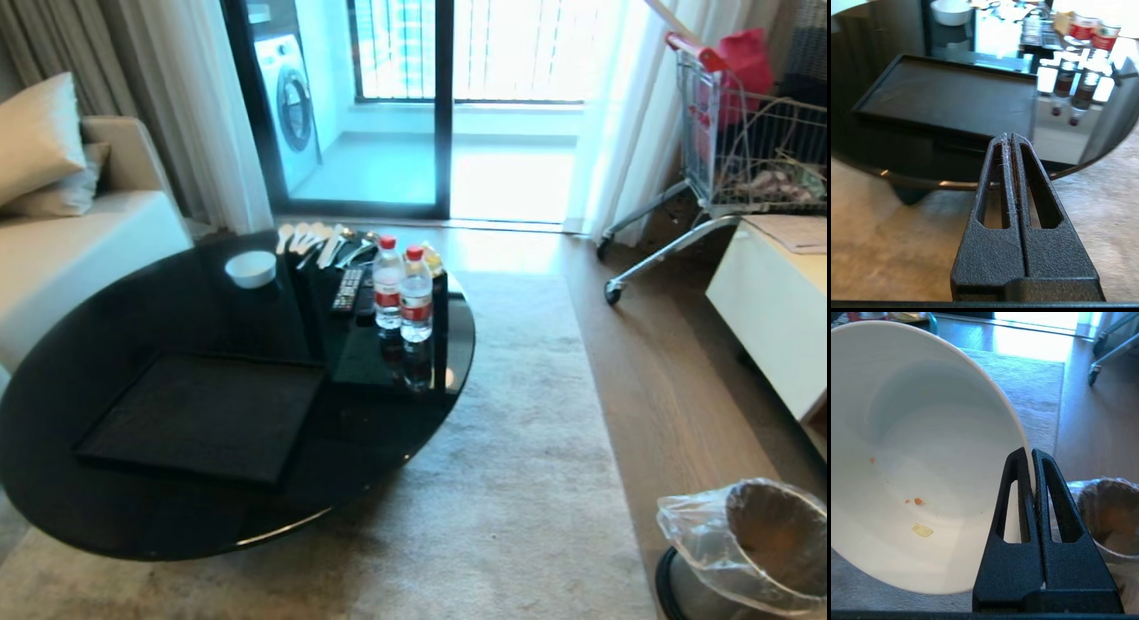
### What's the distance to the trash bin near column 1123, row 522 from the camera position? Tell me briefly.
0.66 meters.

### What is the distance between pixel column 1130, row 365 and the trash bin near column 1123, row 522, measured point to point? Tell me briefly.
My estimate is 1.36 meters.

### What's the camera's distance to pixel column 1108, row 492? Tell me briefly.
0.65 meters.

